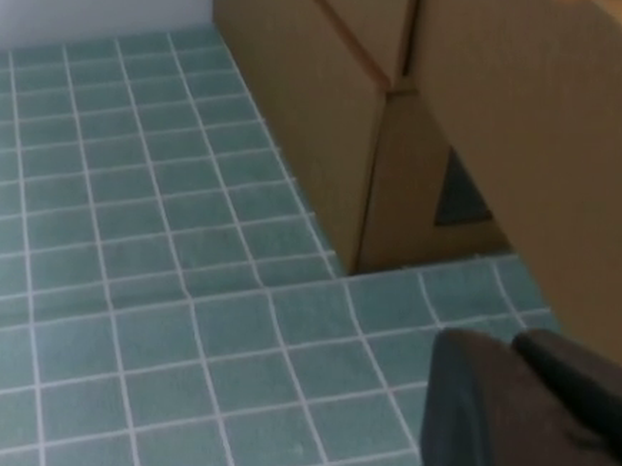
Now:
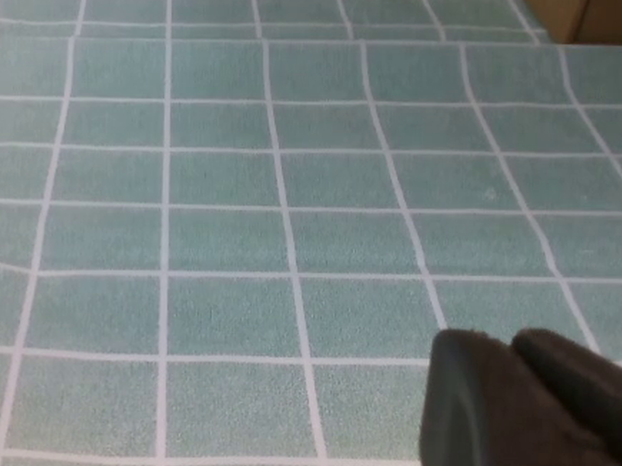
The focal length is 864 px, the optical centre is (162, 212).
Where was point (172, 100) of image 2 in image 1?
[41, 385]
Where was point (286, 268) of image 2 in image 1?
out of view
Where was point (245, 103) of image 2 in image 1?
[101, 378]
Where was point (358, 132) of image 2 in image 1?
[195, 396]
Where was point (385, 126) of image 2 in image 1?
[215, 386]
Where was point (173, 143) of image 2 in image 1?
[46, 437]
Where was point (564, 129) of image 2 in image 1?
[352, 366]
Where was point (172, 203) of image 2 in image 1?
out of view
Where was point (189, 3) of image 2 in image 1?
[45, 263]
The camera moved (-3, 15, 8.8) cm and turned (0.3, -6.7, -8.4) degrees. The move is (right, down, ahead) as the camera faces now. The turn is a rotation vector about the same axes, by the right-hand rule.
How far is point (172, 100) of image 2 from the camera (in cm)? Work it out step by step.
Same point in image 1: (41, 385)
Lens distortion: small
Without the rotation = (41, 385) rotated by (-0.3, 6.7, 8.4) degrees = (118, 376)
Shift in y = 376 - 100 = 276 px
Pixels from centre = 376 - 212 = 164 px
Depth = (focal length * move down - pixels from centre * move ahead) / shift = (864 * 15 - 164 * 8.8) / 276 = (12960 - 1443.2) / 276 = 11516.8 / 276 = 41.7 cm
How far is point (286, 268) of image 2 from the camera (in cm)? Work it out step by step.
Same point in image 1: out of view, so can't triangulate
Depth by eye ≈ 32.8 cm
